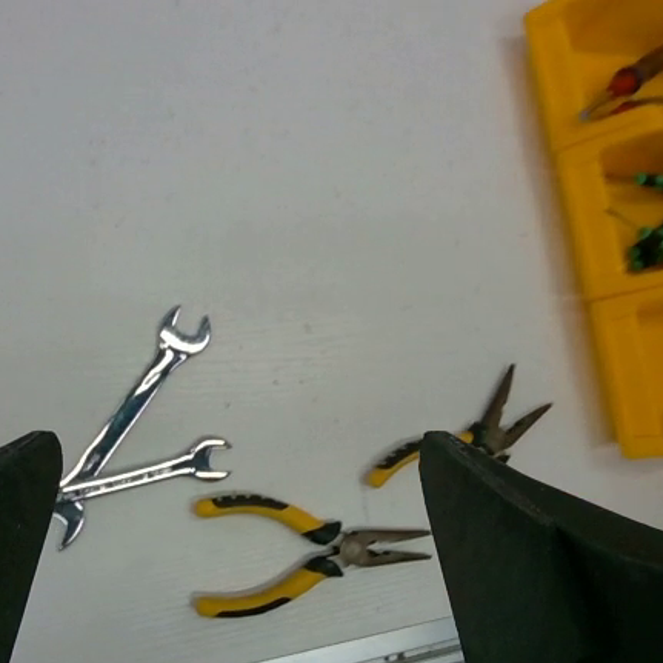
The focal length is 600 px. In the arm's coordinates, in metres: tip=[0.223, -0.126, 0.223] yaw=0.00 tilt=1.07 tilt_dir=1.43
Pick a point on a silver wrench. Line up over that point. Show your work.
Silver wrench: pixel (194, 462)
Where the gripper would land: (161, 466)
Gap right in the picture ≈ 0.020 m
Gap up in the picture ≈ 0.003 m
Picture right, in the arm's axes = (cos(yaw), sin(yaw)) = (cos(0.00), sin(0.00)) = (1.000, 0.000)
Picture up, in the arm's axes = (-sin(yaw), cos(yaw)) = (0.000, 1.000)
Move = gap right · picture right + gap up · picture up = 0.020 · (1.000, 0.000) + 0.003 · (0.000, 1.000) = (0.020, 0.003) m
Target = tip + move = (0.223, -0.126) + (0.020, 0.003) = (0.243, -0.123) m
Length of the move = √(0.020² + 0.003²) = 0.02022 m
Lined up before moving (within 0.02 m)? 0.02022 ≥ 0.02, so no
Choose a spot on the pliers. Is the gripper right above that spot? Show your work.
Pliers: pixel (348, 545)
Where the gripper would land: (161, 466)
Gap right in the picture ≈ 0.120 m
Gap up in the picture ≈ -0.050 m
Picture right, in the arm's axes = (cos(yaw), sin(yaw)) = (cos(0.00), sin(0.00)) = (1.000, 0.000)
Picture up, in the arm's axes = (-sin(yaw), cos(yaw)) = (0.000, 1.000)
Move = gap right · picture right + gap up · picture up = 0.120 · (1.000, 0.000) + (-0.050) · (0.000, 1.000) = (0.120, -0.050) m
Target = tip + move = (0.223, -0.126) + (0.120, -0.050) = (0.343, -0.176) m
Length of the move = √(0.120² + (-0.050)²) = 0.130 m
Lined up (within 0.02 m)? 0.130 ≥ 0.02, so no
